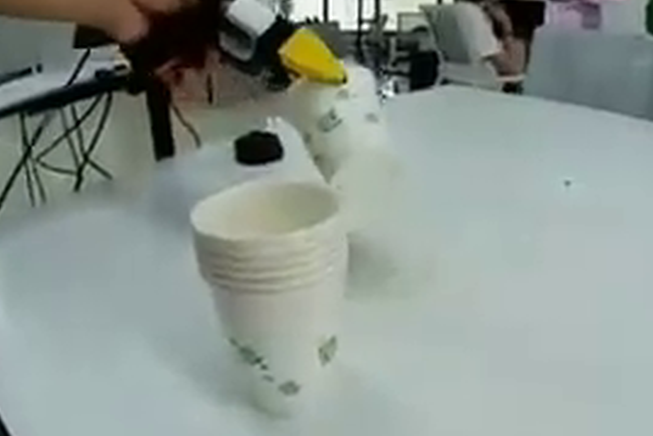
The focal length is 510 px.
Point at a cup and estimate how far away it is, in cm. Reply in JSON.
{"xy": [271, 247], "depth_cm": 20.7}
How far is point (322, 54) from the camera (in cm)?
34.0
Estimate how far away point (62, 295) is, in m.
0.365
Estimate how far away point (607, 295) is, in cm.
37.7
